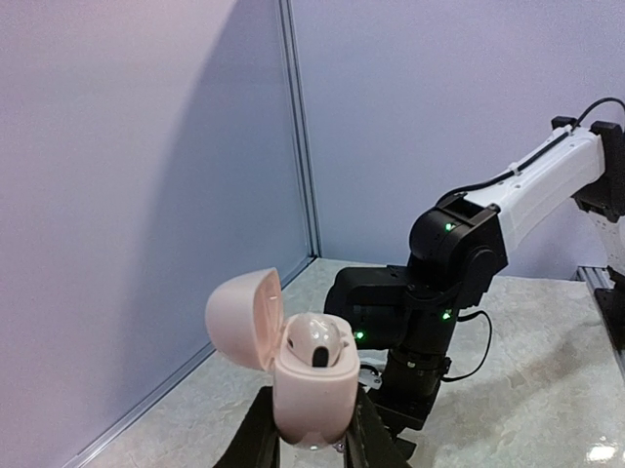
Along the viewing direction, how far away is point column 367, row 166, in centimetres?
82.6
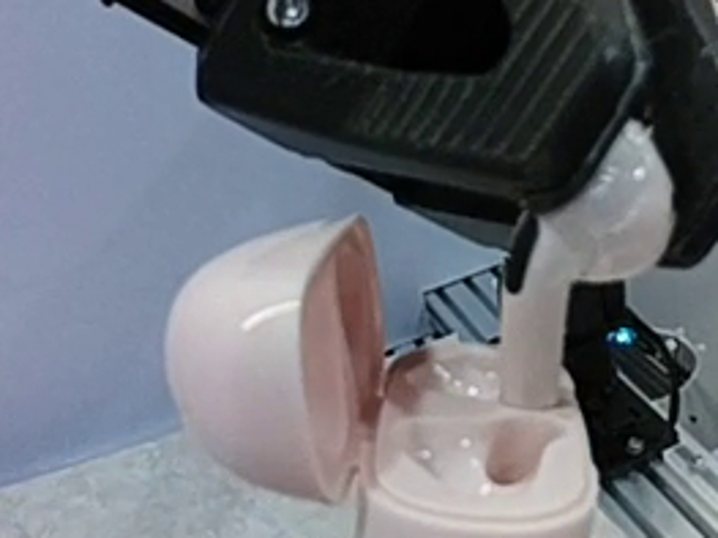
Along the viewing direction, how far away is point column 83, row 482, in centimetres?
75.6
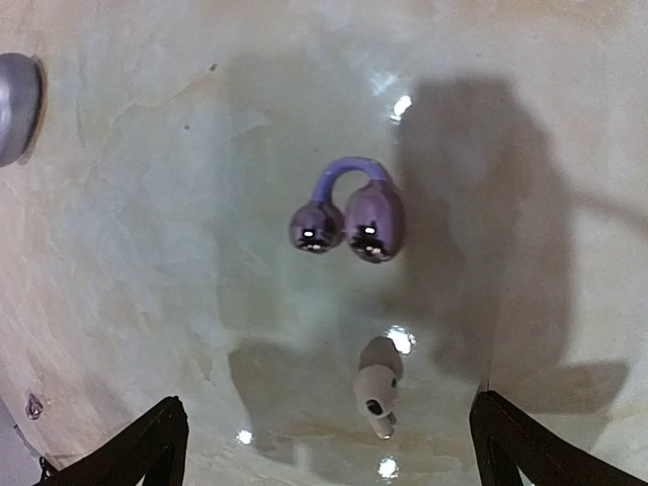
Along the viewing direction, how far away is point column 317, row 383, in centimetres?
11.2
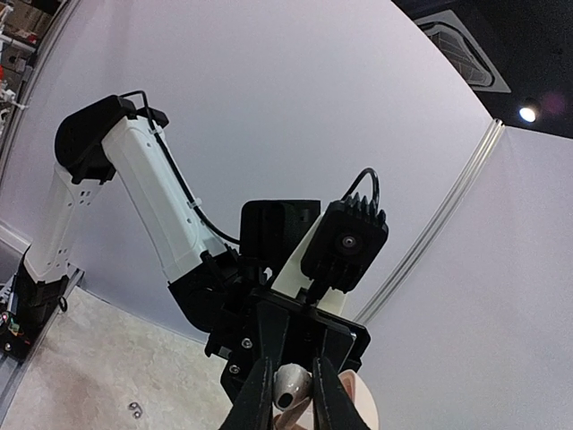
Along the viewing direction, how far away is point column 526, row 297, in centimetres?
47.3
